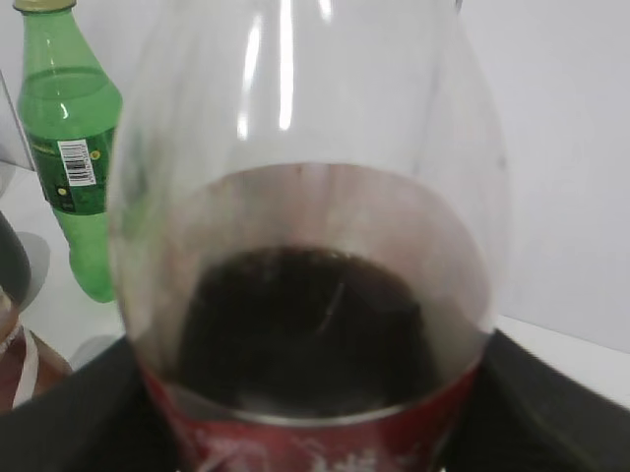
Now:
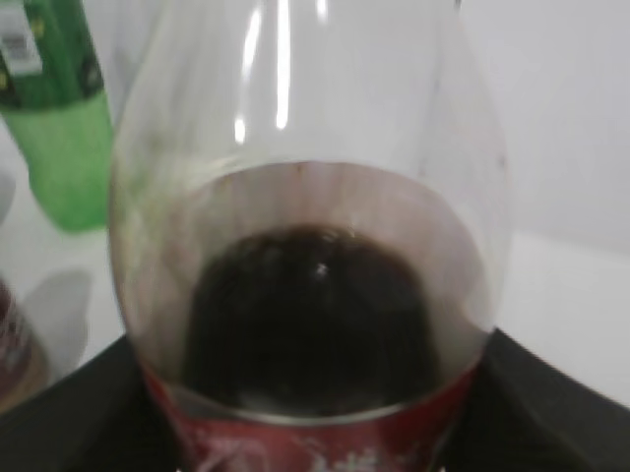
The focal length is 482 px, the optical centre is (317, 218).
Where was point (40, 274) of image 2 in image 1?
[81, 339]
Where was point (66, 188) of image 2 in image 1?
[101, 264]
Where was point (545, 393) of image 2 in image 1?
on the gripper
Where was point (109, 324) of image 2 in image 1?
hidden
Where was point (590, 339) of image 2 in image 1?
hidden
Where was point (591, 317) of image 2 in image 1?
hidden
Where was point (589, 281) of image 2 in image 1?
hidden
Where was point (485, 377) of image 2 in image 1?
on the gripper
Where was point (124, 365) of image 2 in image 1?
on the gripper
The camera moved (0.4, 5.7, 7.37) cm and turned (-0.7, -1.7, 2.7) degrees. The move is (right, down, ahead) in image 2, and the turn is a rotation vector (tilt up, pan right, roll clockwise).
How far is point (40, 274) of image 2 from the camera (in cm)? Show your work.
Same point in image 1: (81, 339)
Lens distortion: small
Corrected for the turn = (81, 339) rotated by (0.7, 1.7, -2.7) degrees = (105, 342)
Disparity in y = 342 - 274 = 68 px
Pixels from centre = 342 - 218 = 124 px
Depth = (focal length * move down - pixels from centre * move ahead) / disparity = (482 * 5.7 - 124 * 7.37) / 68 = (2747.4 - 913.88) / 68 = 1833.52 / 68 = 27.0 cm
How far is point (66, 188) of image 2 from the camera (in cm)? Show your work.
Same point in image 1: (101, 264)
Lens distortion: small
Corrected for the turn = (101, 264) rotated by (0.7, 1.7, -2.7) degrees = (120, 267)
Disparity in y = 267 - 188 = 79 px
Pixels from centre = 267 - 218 = 49 px
Depth = (focal length * move down - pixels from centre * move ahead) / disparity = (482 * 5.7 - 49 * 7.37) / 79 = (2747.4 - 361.13) / 79 = 2386.27 / 79 = 30.2 cm
